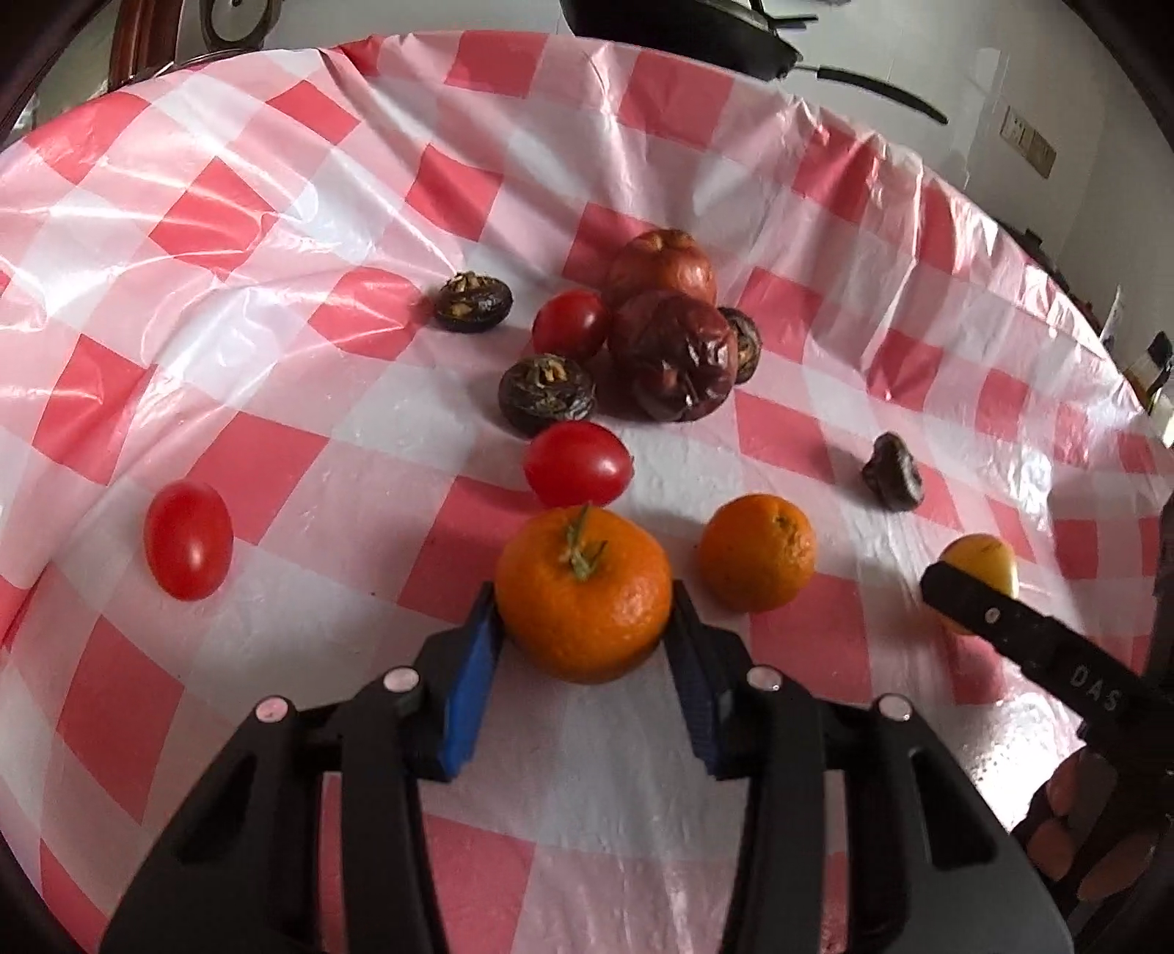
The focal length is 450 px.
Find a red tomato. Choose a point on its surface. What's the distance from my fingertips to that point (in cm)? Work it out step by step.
Where the fingertips would meet: at (583, 601), depth ≈ 13.1 cm
Red tomato: at (579, 464), depth ≈ 14.8 cm
Ahead = object depth − fingertip depth = 14.8 − 13.1 = 1.7 cm
Right of the fingertips ≈ -0.1 cm
Down from the fingertips ≈ -4.1 cm
Total distance = √(ahead² + right² + down²) = √(1.7² + (-0.1)² + (-4.1)²) = 4.4 cm
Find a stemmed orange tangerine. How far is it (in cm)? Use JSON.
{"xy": [582, 591], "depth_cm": 9.8}
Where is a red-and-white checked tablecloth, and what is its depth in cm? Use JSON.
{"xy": [257, 456], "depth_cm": 15.0}
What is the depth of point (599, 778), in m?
0.105
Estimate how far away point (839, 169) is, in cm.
19.3
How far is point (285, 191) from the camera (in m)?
0.163
